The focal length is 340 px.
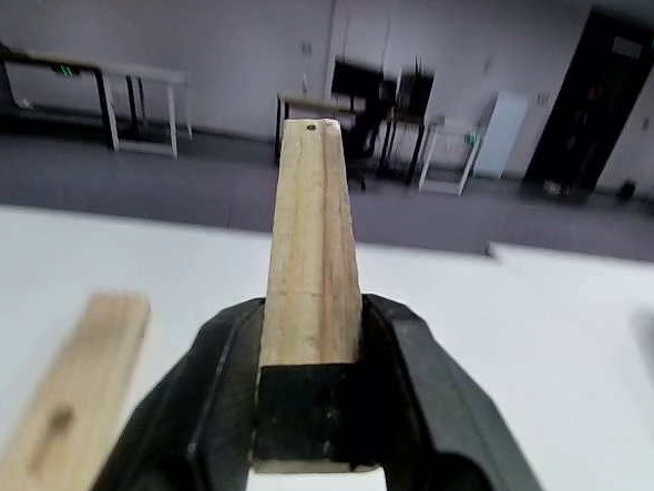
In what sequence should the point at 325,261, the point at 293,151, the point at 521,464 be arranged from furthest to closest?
the point at 293,151
the point at 325,261
the point at 521,464

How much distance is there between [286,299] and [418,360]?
4.4cm

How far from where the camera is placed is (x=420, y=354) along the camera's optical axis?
6.5 cm

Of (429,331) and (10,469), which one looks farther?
(10,469)

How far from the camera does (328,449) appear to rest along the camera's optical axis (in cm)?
7.1

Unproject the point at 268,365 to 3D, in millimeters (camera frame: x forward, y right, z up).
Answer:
(82, -14, -30)

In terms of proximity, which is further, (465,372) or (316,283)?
(316,283)

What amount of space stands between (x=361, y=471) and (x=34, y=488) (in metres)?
0.16

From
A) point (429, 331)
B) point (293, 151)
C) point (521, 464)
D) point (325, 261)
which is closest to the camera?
point (521, 464)

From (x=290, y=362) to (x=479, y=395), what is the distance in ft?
0.14

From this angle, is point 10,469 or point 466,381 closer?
point 466,381

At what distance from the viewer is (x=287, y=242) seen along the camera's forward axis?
0.374 feet

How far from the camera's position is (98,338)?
0.21 meters

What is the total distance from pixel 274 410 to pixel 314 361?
1.4cm

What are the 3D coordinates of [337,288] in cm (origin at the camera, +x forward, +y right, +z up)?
(9.8, 0.3, -1.3)

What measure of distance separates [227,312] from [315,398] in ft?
0.10

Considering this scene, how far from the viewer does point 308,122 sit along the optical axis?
166mm

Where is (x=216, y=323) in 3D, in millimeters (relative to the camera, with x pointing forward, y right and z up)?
(76, -25, -18)

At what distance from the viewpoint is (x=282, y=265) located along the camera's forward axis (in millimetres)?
106

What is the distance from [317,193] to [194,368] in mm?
86

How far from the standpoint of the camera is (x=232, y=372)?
0.07 metres

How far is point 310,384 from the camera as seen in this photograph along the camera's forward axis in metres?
0.08

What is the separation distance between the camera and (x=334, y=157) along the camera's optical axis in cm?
15.0
